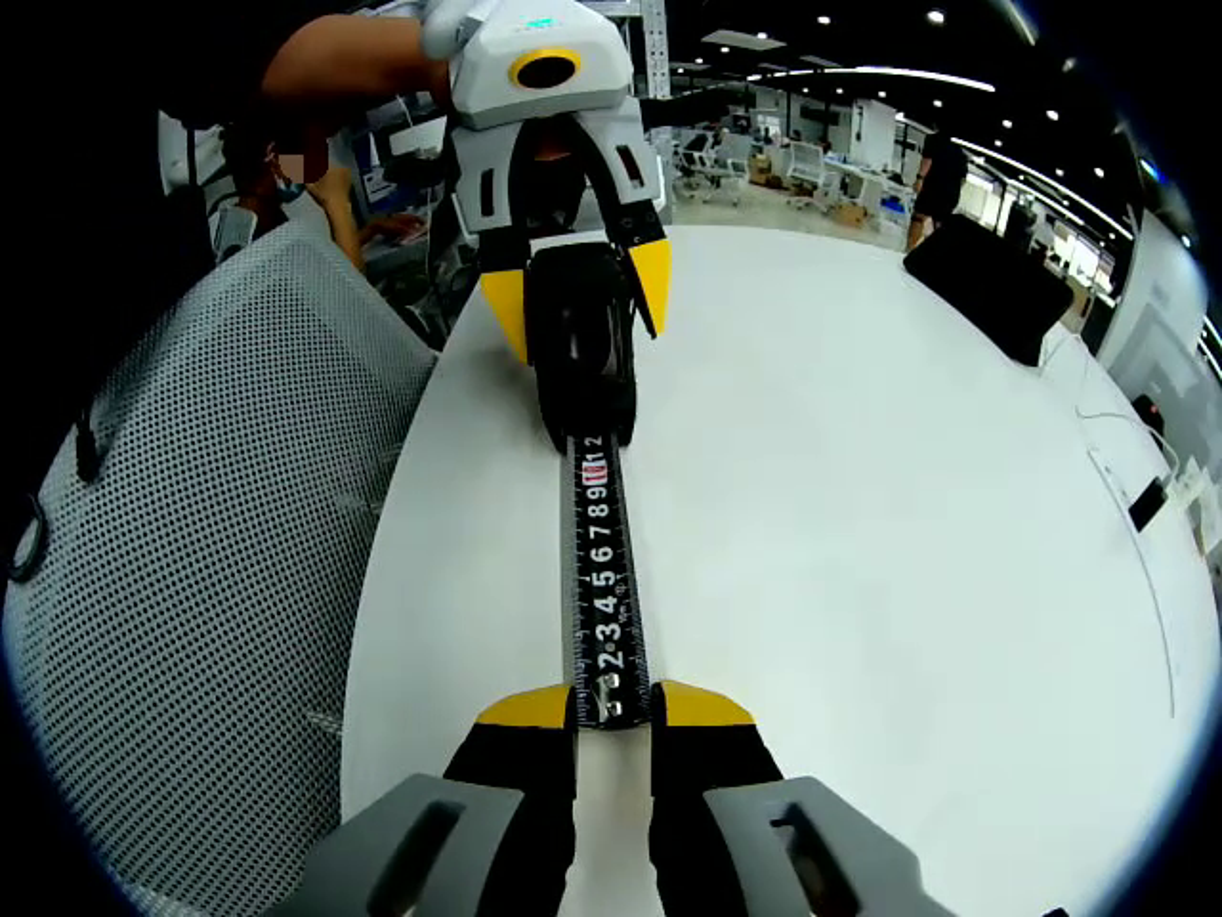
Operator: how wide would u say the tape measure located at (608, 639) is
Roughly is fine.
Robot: 2 cm.
